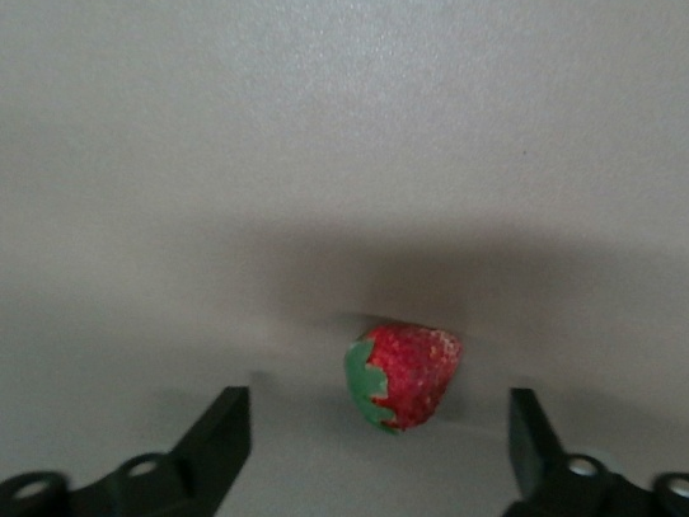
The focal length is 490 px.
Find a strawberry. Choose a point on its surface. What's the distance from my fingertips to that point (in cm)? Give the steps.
Where the fingertips would meet: pixel (379, 403), depth ≈ 16.4 cm
Strawberry: pixel (399, 365), depth ≈ 13.8 cm
Forward = object depth − fingertip depth = 13.8 − 16.4 = -2.6 cm
Right of the fingertips ≈ 0.7 cm
Down from the fingertips ≈ -2.1 cm
Total distance = √(forward² + right² + down²) = √((-2.6)² + 0.7² + (-2.1)²) = 3.4 cm
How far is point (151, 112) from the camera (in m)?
0.15
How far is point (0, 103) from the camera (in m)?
0.15
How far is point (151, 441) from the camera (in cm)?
16.7
